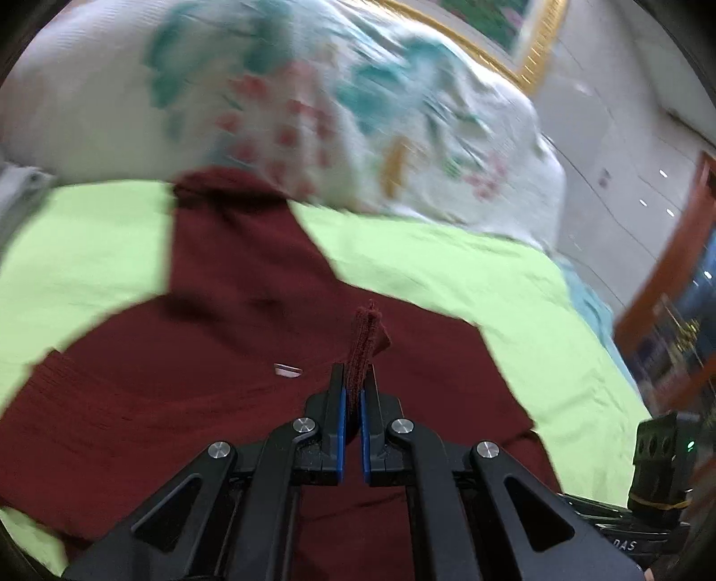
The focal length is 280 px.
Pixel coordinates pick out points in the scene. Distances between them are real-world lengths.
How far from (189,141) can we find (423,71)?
41.8cm

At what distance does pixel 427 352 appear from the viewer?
0.302m

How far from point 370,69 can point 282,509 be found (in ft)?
1.671

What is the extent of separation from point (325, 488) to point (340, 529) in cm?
3.6

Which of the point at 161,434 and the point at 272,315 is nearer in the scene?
the point at 161,434

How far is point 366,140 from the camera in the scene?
0.401m

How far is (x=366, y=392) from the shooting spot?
3.85 inches

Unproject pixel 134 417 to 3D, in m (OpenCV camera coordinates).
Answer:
(-0.166, 0.090, 0.149)

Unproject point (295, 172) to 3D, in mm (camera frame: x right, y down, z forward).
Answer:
(-90, -202, 400)

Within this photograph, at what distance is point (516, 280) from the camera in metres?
0.515

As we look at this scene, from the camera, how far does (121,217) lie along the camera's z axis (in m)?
0.262

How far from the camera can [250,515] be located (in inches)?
1.65

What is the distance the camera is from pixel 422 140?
1.443ft

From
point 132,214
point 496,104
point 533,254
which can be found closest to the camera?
point 132,214

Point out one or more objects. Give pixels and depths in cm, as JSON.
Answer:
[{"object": "light green sheet", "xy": [425, 264], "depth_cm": 42.3}, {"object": "dark red knit sweater", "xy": [233, 313], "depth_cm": 24.0}]

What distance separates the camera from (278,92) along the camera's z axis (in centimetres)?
29.9

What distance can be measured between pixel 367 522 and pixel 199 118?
503 mm

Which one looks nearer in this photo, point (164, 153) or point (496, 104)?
point (164, 153)
